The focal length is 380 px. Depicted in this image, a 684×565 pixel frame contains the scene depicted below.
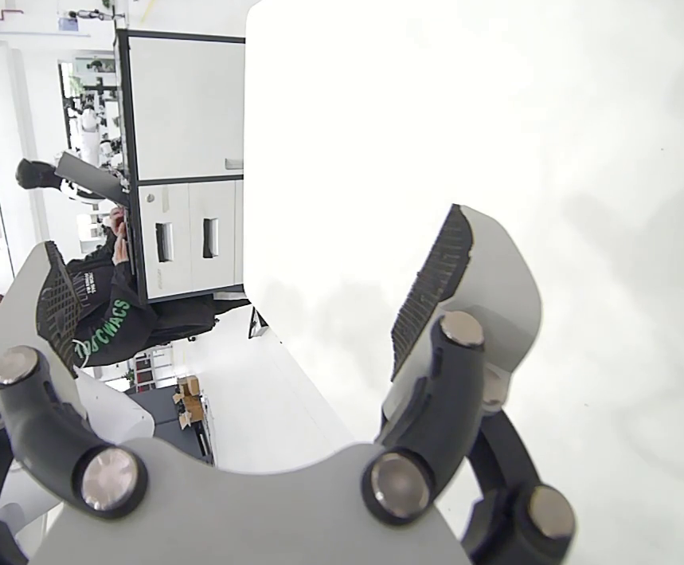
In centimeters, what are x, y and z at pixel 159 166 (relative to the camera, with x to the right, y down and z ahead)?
(-46.5, -28.8, 86.9)

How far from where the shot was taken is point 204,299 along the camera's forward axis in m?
1.24

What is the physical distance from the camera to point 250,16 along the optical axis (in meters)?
0.61

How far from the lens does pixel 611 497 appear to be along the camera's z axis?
284 millimetres

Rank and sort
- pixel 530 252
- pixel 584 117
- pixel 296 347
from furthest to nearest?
1. pixel 296 347
2. pixel 530 252
3. pixel 584 117

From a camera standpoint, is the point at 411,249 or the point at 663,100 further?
the point at 411,249

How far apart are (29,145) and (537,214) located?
6.64 meters

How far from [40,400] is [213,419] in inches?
190.76

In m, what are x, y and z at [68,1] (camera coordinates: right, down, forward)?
(-3.753, -3.864, 4.025)

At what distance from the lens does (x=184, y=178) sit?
0.92 metres

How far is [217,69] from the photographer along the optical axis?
32.41 inches

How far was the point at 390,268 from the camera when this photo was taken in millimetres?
429

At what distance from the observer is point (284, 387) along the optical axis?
2683mm

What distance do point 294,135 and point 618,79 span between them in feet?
1.37

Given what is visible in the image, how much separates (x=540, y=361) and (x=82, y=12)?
6452 millimetres

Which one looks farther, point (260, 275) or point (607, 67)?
point (260, 275)

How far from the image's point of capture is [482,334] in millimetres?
87

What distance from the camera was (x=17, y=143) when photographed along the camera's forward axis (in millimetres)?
4456

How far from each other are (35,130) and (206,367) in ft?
14.09

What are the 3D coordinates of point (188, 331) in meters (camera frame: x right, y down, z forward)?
(-0.524, 0.172, 1.247)

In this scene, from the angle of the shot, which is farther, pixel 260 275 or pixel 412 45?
pixel 260 275

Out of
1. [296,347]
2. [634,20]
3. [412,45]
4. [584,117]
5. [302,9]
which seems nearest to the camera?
[634,20]

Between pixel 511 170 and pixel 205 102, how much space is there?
2.641ft
